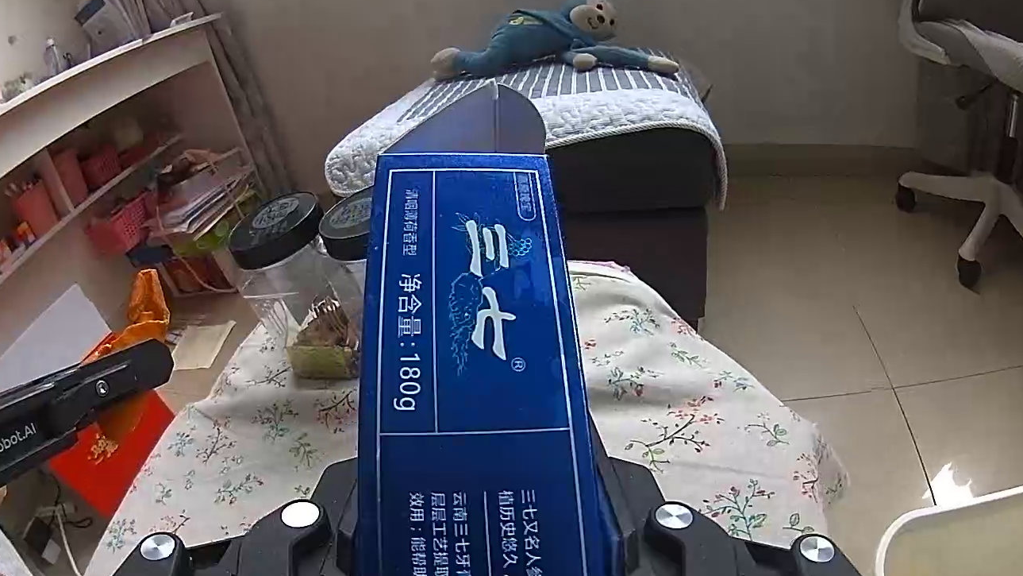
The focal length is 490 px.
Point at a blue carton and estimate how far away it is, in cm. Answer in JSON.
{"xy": [483, 575], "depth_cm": 7.8}
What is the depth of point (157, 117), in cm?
114.3
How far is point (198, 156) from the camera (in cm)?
108.7
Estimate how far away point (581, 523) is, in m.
0.08
